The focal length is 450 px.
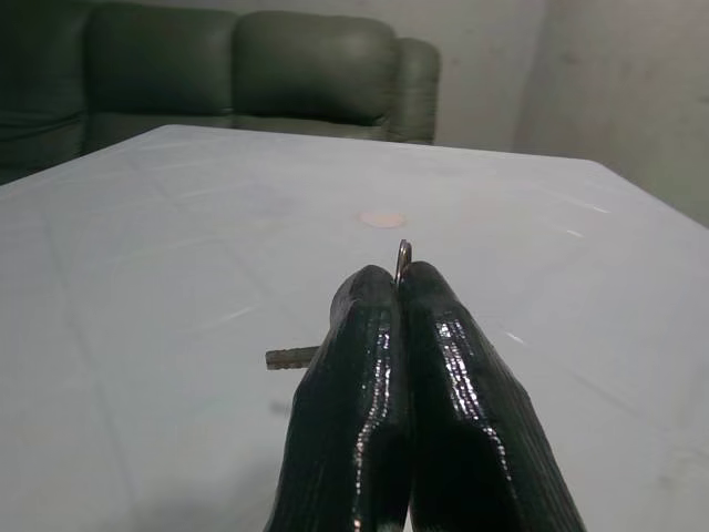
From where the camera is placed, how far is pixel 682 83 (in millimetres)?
894

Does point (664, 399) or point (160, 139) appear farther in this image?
point (160, 139)

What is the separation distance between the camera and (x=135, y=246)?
13.93 inches

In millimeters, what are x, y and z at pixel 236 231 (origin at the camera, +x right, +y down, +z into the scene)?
(-103, -26, 397)

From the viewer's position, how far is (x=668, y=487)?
0.639 ft

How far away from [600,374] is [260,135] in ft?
2.31

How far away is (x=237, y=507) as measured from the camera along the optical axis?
168 millimetres

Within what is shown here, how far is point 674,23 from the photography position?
36.83 inches

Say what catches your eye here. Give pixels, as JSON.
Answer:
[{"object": "keys", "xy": [402, 262]}]

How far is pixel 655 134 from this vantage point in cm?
95.8

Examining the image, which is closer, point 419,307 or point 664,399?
point 419,307

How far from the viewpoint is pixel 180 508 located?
16.6 cm

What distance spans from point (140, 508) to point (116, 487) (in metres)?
0.01

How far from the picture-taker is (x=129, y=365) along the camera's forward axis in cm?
22.9

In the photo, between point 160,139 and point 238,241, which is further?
point 160,139

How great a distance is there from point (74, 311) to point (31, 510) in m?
0.13

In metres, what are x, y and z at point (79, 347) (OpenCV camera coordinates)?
(-0.145, 0.046, 0.239)

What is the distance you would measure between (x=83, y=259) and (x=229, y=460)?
21.8 cm
